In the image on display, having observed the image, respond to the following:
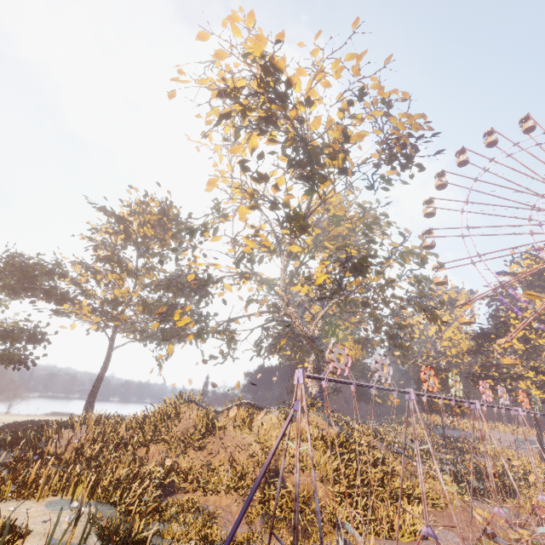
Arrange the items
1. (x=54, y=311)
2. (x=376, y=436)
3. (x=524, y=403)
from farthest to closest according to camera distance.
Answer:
(x=54, y=311) → (x=376, y=436) → (x=524, y=403)

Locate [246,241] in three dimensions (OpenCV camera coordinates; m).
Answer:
(-1.61, -1.93, 16.89)

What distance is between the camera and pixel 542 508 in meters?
16.0

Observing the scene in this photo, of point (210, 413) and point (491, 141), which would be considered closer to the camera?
point (210, 413)

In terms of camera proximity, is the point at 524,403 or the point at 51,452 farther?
the point at 524,403

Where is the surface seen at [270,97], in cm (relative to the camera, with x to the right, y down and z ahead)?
(-12, -999, 1556)

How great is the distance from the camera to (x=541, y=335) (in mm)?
37375

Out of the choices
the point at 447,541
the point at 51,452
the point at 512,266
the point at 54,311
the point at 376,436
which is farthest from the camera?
the point at 512,266

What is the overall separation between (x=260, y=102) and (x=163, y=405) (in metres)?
24.4

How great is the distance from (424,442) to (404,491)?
34881 mm

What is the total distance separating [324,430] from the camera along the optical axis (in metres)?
20.0

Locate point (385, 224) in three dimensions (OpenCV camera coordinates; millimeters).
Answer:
(15087, -6433, 36438)

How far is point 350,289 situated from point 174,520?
23.7 metres

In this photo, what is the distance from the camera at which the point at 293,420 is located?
20.5 meters

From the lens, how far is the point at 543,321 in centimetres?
3766

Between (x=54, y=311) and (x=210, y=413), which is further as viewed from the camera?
(x=54, y=311)

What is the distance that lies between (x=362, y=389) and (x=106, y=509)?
5261cm

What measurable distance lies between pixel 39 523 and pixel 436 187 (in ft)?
167

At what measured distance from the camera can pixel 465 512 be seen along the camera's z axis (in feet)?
55.5

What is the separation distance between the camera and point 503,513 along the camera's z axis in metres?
12.2

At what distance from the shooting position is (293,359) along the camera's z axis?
57969 millimetres

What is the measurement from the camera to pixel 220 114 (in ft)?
53.6

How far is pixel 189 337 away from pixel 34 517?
39.3 feet
